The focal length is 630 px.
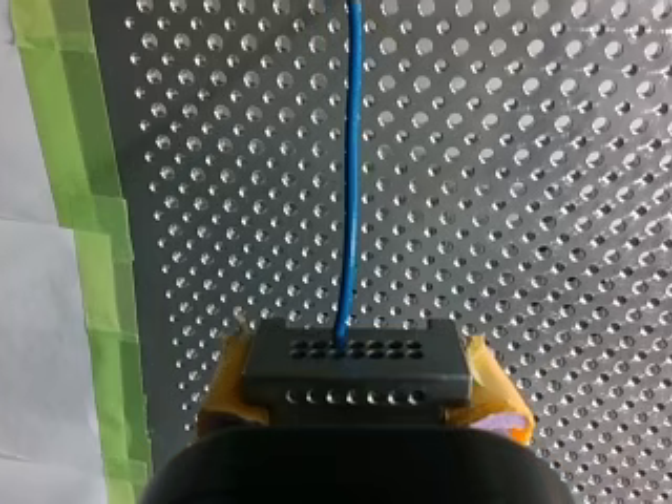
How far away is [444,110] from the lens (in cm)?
36.4

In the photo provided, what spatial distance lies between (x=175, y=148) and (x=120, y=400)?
0.22 meters

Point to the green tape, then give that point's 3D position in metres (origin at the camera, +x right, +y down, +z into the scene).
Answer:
(72, 158), at (-0.171, -0.061, 0.418)

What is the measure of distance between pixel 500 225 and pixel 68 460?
1.361ft

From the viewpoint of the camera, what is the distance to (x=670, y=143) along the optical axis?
1.155 ft

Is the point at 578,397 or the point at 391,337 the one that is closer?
the point at 391,337

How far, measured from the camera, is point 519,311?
410 millimetres

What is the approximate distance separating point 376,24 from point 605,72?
126 millimetres

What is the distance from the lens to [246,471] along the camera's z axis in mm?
77

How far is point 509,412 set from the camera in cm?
11.3

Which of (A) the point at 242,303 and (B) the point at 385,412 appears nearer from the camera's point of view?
(B) the point at 385,412

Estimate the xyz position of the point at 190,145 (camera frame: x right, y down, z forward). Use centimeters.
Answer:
(-9.2, -6.7, 40.1)

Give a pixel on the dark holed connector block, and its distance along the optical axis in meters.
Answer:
[358, 364], 0.117 meters

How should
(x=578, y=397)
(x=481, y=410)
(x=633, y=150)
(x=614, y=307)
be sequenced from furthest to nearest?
1. (x=578, y=397)
2. (x=614, y=307)
3. (x=633, y=150)
4. (x=481, y=410)

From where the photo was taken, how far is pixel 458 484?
7.3 cm

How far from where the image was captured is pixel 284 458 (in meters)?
0.08

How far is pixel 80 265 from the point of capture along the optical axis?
453mm

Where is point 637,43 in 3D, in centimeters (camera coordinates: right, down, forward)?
(15.8, -11.0, 33.4)

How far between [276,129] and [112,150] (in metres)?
0.11
